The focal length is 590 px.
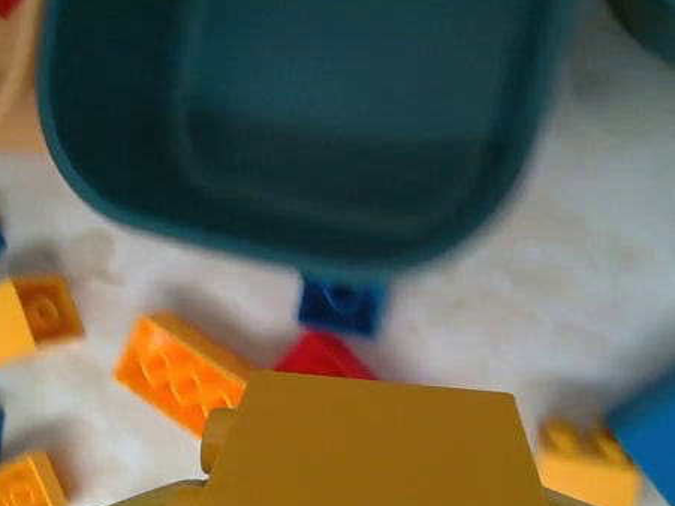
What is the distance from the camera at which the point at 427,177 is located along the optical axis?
0.23m

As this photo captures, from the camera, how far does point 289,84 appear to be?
24.4 cm

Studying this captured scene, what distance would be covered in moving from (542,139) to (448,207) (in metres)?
0.04

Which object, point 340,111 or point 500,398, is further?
point 340,111

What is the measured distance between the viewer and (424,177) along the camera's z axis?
228 mm

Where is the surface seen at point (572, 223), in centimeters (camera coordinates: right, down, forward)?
(8.7, -1.1, 21.7)

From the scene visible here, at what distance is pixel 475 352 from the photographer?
0.23 meters

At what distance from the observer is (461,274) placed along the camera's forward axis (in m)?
0.23

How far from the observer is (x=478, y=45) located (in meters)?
0.22

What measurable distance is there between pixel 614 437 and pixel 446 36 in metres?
0.16

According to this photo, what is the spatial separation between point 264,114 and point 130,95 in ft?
0.17

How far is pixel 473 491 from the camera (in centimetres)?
6.5

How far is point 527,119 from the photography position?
158mm

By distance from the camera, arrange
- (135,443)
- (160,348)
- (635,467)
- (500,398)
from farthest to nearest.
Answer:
(135,443), (160,348), (635,467), (500,398)

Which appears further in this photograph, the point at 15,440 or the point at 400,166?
the point at 15,440

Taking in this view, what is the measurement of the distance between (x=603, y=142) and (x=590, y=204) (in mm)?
22

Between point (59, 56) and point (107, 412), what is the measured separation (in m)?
0.16

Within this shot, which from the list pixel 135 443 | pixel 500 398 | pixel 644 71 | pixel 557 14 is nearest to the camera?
pixel 500 398

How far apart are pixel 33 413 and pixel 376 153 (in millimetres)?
208

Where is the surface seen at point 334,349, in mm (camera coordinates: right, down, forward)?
(-1, 37, 224)

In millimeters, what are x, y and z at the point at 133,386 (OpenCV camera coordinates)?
(-85, 56, 243)

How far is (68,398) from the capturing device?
0.28 metres

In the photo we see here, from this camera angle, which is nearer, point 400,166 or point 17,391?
point 400,166
